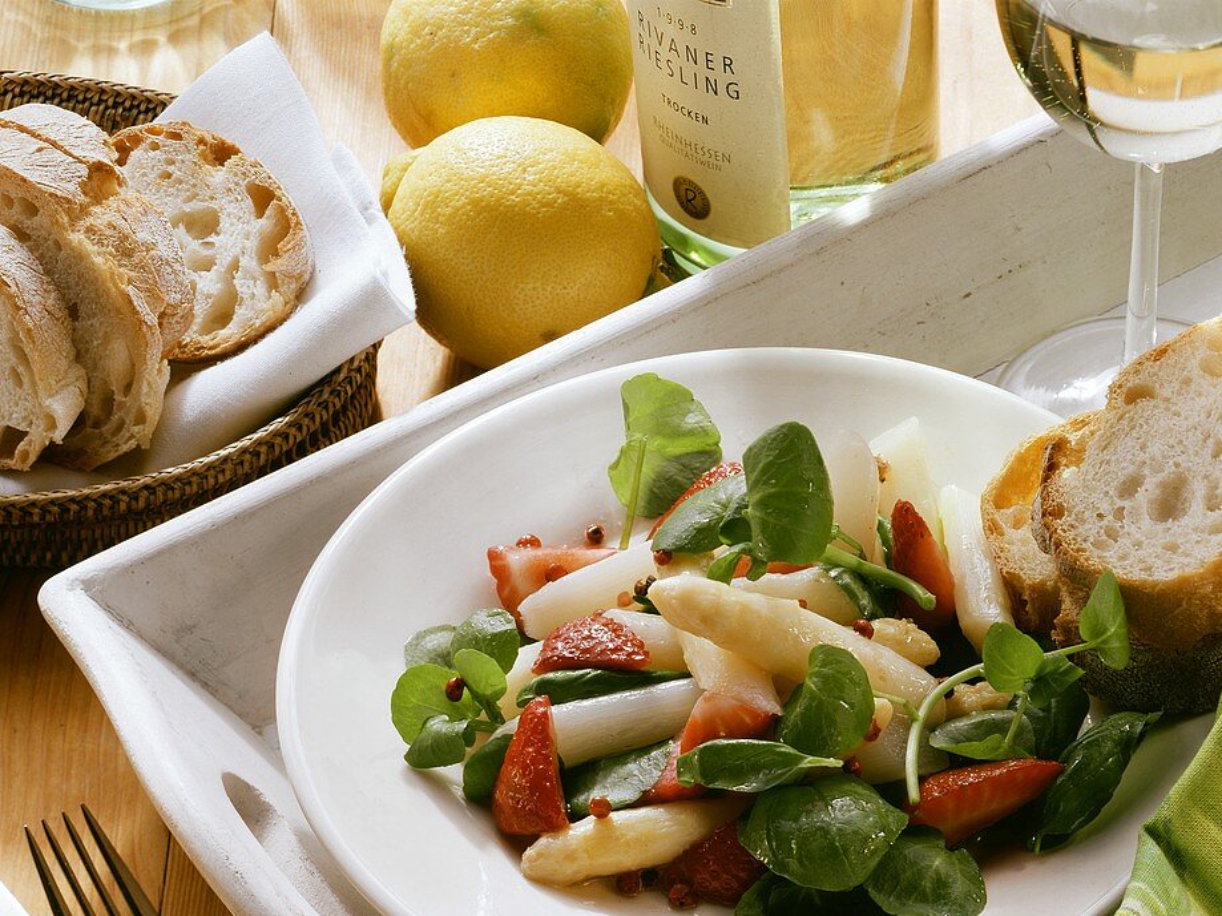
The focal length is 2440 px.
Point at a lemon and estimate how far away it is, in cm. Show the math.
Location: (516, 234)
Edges: (391, 222), (657, 239)
Apparent size = √((657 − 391)² + (239 − 222)²) = 267 px
Actual size ≈ 9.3 cm
Depth = focal length × actual size / apparent size = 2440 × 9.3 / 267 = 85.0 cm
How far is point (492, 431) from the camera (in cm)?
76.9
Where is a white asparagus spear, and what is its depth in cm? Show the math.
Location: (781, 634)
Edges: (649, 590), (942, 702)
Apparent size = √((942 − 649)² + (702 − 590)²) = 314 px
Actual size ≈ 8.5 cm
Depth = focal length × actual size / apparent size = 2440 × 8.5 / 314 = 66.1 cm
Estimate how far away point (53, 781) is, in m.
0.80
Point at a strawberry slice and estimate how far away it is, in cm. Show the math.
Location: (979, 794)
Edges: (910, 818), (1061, 767)
Apparent size = √((1061 − 910)² + (818 − 767)²) = 159 px
Actual size ≈ 4.2 cm
Depth = focal length × actual size / apparent size = 2440 × 4.2 / 159 = 64.5 cm
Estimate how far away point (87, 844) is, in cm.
77.0
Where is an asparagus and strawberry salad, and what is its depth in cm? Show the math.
Location: (771, 690)
Edges: (408, 649), (1145, 725)
Apparent size = √((1145 − 408)² + (725 − 649)²) = 741 px
Actual size ≈ 20.4 cm
Depth = focal length × actual size / apparent size = 2440 × 20.4 / 741 = 67.2 cm
